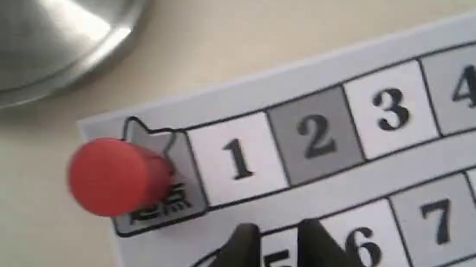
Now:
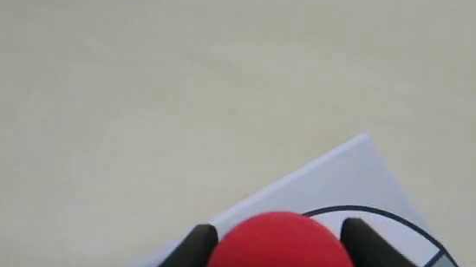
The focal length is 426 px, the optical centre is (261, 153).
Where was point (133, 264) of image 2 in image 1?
[377, 40]
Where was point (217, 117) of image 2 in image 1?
out of view
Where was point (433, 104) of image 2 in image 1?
out of view
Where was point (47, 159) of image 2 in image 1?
out of view
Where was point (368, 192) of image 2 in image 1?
out of view
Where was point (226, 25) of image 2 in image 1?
out of view
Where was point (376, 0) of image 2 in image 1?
out of view
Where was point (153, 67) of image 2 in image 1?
out of view
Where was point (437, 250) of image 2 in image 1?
out of view
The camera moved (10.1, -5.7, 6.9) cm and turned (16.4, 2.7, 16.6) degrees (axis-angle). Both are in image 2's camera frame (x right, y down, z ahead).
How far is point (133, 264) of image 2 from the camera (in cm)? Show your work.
Match in image 1: (377, 40)
Lens distortion: small
With the camera's turn undone = (377, 40) rotated by (-16.4, -2.7, -16.6) degrees = (333, 139)
Disparity in x = 333 - 133 = 200 px
Pixels from centre = 333 - 261 = 72 px
Depth = (focal length * move right - pixels from centre * move ahead) / disparity = (426 * 10.1 - 72 * 6.9) / 200 = (4302.6 - 496.8) / 200 = 3805.8 / 200 = 19.0 cm
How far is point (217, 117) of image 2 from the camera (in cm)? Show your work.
Match in image 1: out of view, so can't triangulate
Estimated depth: about 21.7 cm
